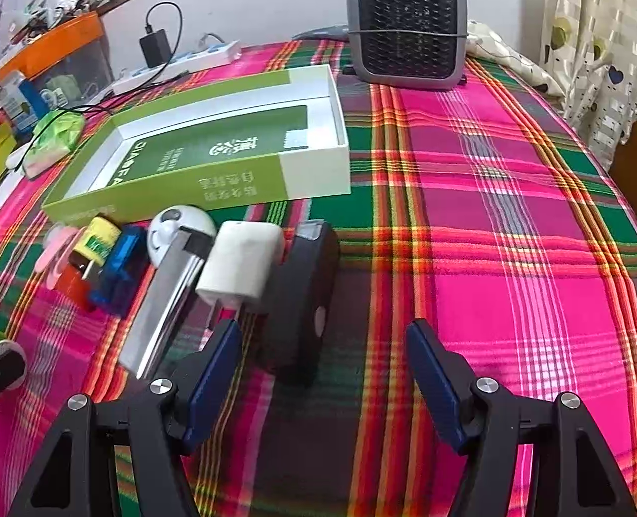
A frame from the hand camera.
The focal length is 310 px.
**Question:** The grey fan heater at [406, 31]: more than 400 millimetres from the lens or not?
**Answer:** no

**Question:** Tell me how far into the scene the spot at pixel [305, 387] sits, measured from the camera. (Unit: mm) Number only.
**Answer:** 117

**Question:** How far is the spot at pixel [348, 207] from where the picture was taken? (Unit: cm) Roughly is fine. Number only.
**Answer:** 17

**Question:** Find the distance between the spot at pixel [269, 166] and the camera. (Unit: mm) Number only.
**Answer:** 161

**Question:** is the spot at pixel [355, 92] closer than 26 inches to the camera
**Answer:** yes

